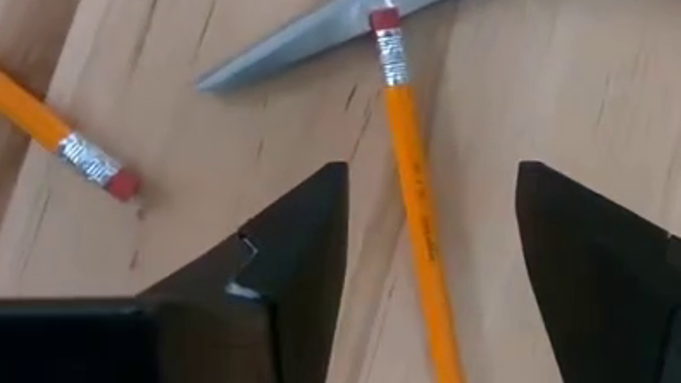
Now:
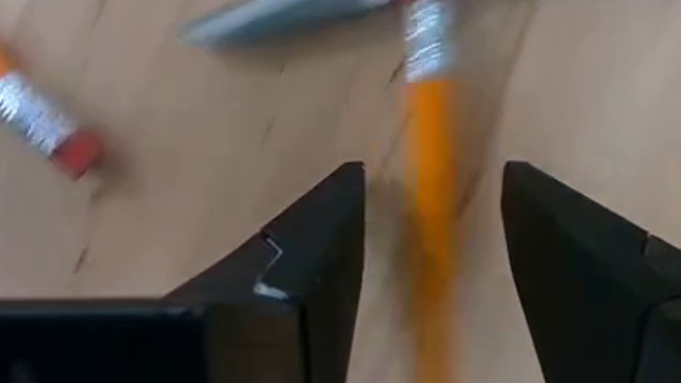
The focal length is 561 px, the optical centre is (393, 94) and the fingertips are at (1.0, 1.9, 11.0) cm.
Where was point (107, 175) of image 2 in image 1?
[148, 197]
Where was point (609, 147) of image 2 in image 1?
[523, 132]
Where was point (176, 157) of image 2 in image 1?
[196, 178]
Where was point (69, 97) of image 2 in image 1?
[115, 144]
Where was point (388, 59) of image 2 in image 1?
[344, 87]
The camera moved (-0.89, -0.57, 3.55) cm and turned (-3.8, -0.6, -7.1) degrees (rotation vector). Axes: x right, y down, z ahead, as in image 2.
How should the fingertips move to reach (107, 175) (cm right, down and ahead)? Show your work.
Same point in image 1: (148, 197)
Lens distortion: small
With the camera's turn undone = (148, 197) rotated by (3.8, 0.6, 7.1) degrees = (148, 128)
Disparity in y = 128 - 175 = -47 px
Pixels from centre = 128 - 94 = 34 px
Depth = (focal length * move down - pixels from centre * move ahead) / disparity = (561 * (-0.57) - 34 * 3.55) / (-47) = (-319.77 - 120.7) / (-47) = -440.47 / (-47) = 9.4 cm
Right of the camera = (x - centre x) * depth / focal length = (107 - 393) * 9.4 / 561 = -4.8 cm
Down from the camera = (y - centre y) * depth / focal length = (175 - 94) * 9.4 / 561 = 1.4 cm
From the fingertips = (right, down, depth) - fingertips = (-4.8, 1.4, 9.4) - (1.0, 1.9, 11.0) = (-5.8, -0.5, -1.6) cm
Between the fingers? no
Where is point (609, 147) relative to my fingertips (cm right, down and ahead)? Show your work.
Same point in image 1: (523, 132)
Lens distortion: small
With the camera's turn undone = (523, 132) rotated by (3.8, 0.6, 7.1) degrees = (525, 111)
Disparity in x = 525 - 609 = -84 px
Pixels from centre = 525 - 393 = 132 px
Depth = (focal length * move right - pixels from centre * move ahead) / disparity = (561 * (-0.89) - 132 * 3.55) / (-84) = (-499.29 - 468.6) / (-84) = -967.89 / (-84) = 11.5 cm
Right of the camera = (x - centre x) * depth / focal length = (609 - 393) * 11.5 / 561 = 4.4 cm
Down from the camera = (y - centre y) * depth / focal length = (147 - 94) * 11.5 / 561 = 1.1 cm
From the fingertips = (right, down, depth) - fingertips = (4.4, 1.1, 11.5) - (1.0, 1.9, 11.0) = (3.4, -0.8, 0.5) cm
Between the fingers? maybe
